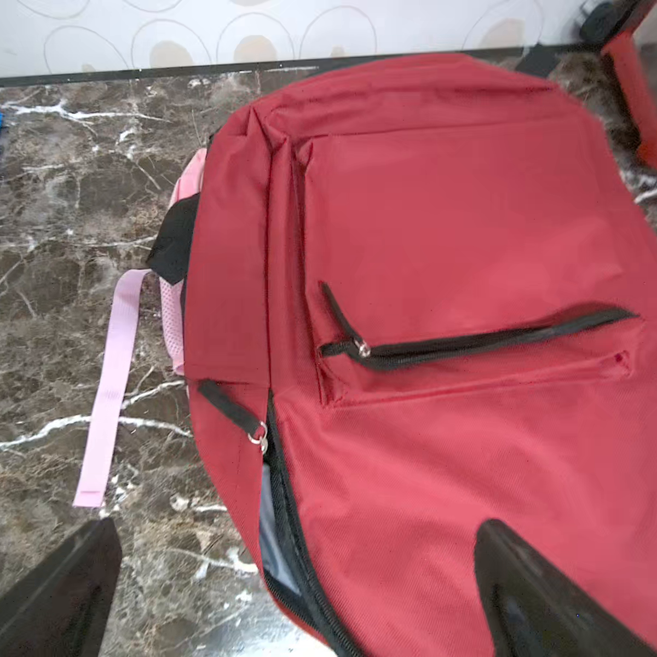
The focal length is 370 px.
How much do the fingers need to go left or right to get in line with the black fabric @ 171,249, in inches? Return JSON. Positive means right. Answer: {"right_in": -3.7}
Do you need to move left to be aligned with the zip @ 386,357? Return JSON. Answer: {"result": false}
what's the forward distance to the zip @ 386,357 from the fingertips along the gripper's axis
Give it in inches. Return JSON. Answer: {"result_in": 5.9}
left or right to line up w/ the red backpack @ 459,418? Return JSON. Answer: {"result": "right"}
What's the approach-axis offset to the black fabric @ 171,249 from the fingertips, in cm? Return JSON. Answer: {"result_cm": 21.5}
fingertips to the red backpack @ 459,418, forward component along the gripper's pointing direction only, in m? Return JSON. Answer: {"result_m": 0.134}
